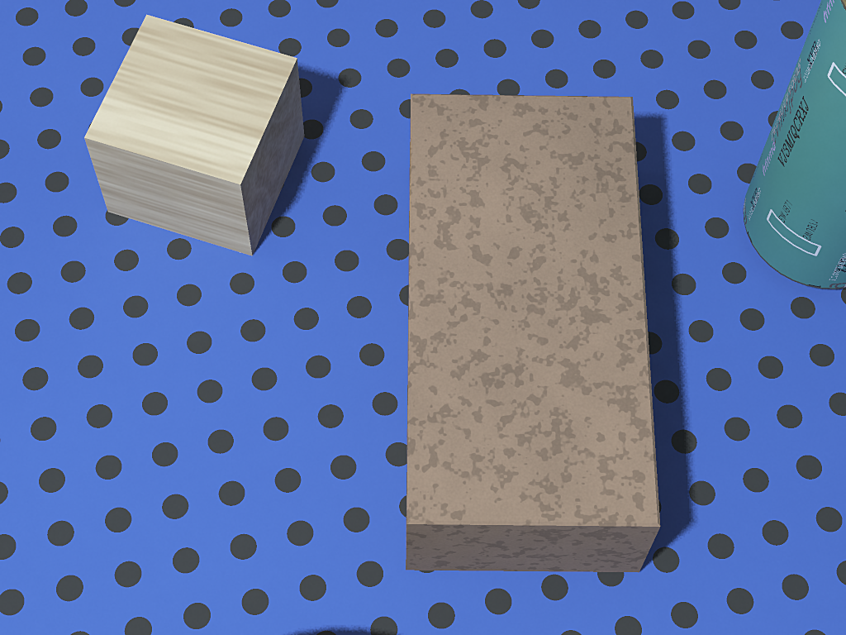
What depth would a depth sensor at the camera report for the block at (x=197, y=134)?
about 49.6 centimetres
So how far away from us is the box at (x=527, y=337) in this picture?
about 46.9 centimetres
what depth is point (x=514, y=2) at
about 57.8 centimetres
distance from camera to point (x=409, y=474)?
about 45.0 centimetres
Is point (x=544, y=464) more remote from the camera than point (x=396, y=219)?
no
Range to point (x=141, y=150)?
about 49.3 centimetres
